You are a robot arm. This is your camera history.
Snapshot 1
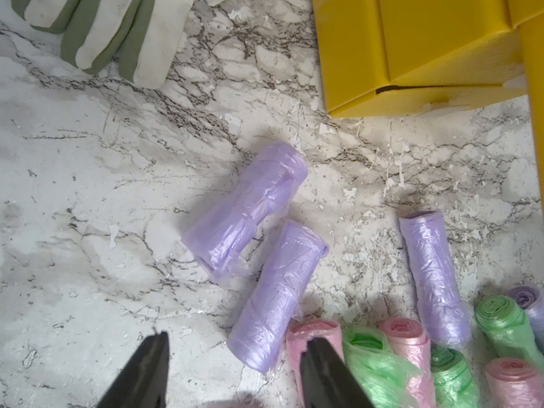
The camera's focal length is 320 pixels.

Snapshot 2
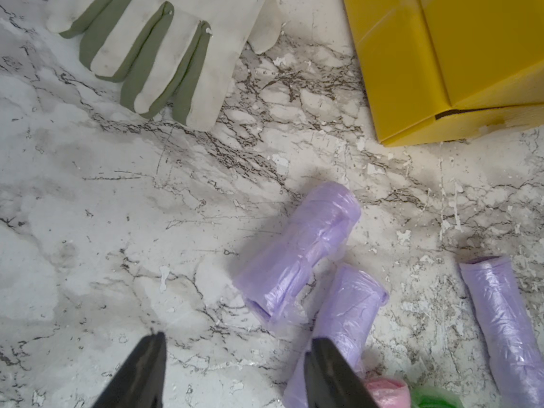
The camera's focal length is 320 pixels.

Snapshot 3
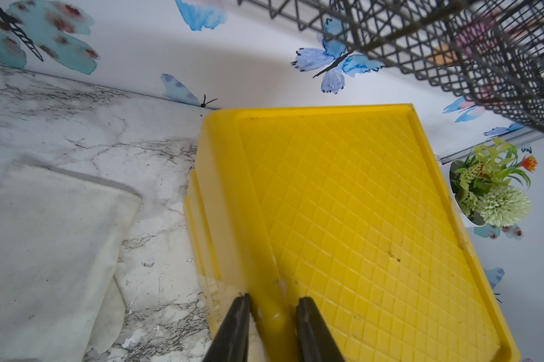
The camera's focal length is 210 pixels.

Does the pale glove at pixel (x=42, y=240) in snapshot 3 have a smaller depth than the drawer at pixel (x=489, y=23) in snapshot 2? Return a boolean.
False

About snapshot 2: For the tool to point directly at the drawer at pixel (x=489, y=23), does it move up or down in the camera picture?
Up

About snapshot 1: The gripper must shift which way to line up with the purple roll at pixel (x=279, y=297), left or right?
Right

